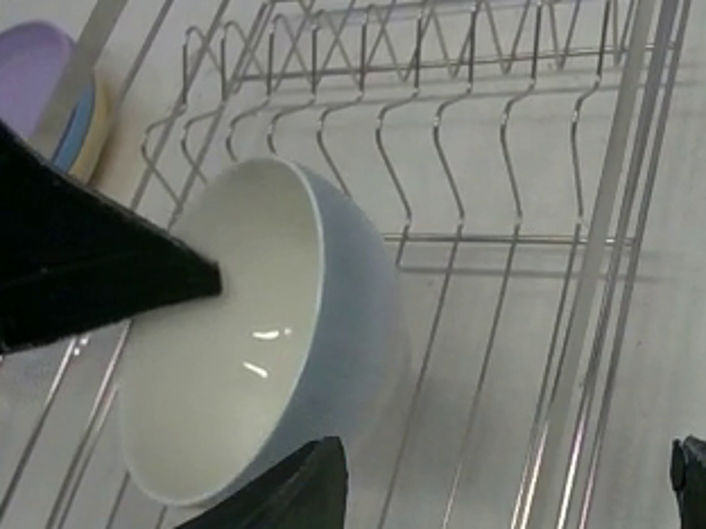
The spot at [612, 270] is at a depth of fifteen inches.
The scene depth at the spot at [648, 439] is fourteen inches.
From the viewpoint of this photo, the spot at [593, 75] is eighteen inches away.
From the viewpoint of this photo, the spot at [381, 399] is eleven inches away.
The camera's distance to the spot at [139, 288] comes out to thirteen inches.
